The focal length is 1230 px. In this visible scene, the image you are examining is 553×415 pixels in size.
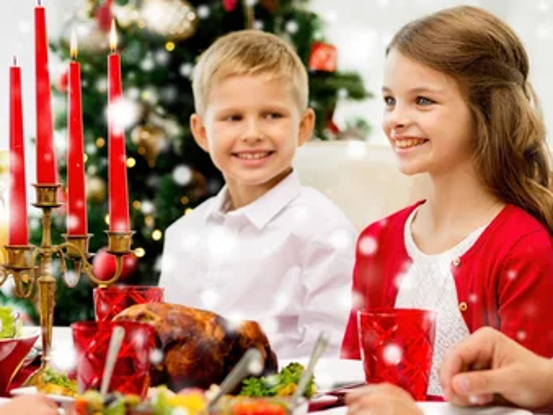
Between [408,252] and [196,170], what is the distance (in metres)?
1.79

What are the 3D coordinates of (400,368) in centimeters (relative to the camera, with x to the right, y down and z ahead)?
(16, 20, 157)

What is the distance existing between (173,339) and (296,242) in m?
1.41

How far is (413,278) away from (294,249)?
1.65ft

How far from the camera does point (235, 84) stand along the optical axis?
115 inches

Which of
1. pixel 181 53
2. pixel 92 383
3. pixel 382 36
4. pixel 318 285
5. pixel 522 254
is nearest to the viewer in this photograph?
pixel 92 383

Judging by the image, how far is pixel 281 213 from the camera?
2948mm

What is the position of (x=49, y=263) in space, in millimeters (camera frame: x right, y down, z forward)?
(-322, 80, 1759)

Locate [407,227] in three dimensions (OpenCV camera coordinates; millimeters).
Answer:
(273, 43, 2582)

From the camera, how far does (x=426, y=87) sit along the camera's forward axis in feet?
8.07

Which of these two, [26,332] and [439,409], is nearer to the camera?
[439,409]

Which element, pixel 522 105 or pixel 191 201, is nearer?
pixel 522 105

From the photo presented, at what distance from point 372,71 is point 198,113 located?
2194mm

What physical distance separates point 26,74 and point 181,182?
1000 mm

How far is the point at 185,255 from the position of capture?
3148mm

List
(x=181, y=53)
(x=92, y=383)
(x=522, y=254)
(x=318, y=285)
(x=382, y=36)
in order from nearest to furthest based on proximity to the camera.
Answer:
1. (x=92, y=383)
2. (x=522, y=254)
3. (x=318, y=285)
4. (x=181, y=53)
5. (x=382, y=36)

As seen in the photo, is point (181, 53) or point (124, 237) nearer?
point (124, 237)

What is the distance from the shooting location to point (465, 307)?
2365mm

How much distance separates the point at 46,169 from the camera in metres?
1.67

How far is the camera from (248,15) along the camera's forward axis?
13.6 feet

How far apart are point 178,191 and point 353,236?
1.41 metres

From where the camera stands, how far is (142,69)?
4172 mm

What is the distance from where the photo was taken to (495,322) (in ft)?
7.62
